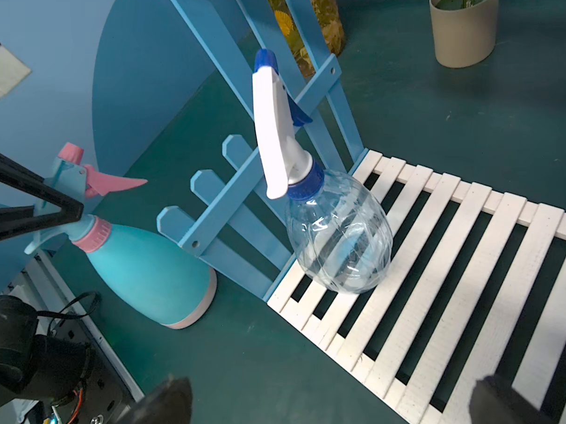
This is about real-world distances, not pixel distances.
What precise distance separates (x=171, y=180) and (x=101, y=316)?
0.24 meters

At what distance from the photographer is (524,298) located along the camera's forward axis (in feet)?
0.78

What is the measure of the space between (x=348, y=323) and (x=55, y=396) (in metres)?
0.37

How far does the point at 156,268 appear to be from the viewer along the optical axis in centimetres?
35.7

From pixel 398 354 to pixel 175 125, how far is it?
62.7 cm

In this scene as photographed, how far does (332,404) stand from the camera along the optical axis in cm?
27.5

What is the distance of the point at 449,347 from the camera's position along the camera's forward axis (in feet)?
0.81

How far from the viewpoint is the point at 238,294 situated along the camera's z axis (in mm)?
393

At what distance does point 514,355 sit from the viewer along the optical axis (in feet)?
0.75

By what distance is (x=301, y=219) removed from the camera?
10.11 inches

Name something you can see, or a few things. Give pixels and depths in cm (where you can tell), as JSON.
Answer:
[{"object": "teal egg-shaped spray bottle", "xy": [146, 272], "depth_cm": 35.0}, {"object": "clear bottle", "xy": [339, 238]}]

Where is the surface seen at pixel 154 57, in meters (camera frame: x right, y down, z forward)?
(-0.247, -0.283, 0.674)

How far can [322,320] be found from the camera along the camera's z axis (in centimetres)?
31.6

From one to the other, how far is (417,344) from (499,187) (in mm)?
180

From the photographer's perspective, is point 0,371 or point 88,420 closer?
point 0,371

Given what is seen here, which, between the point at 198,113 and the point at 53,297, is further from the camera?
the point at 198,113

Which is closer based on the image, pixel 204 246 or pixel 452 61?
pixel 204 246

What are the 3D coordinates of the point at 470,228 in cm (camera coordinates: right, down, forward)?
(18.9, 1.5, 29.3)
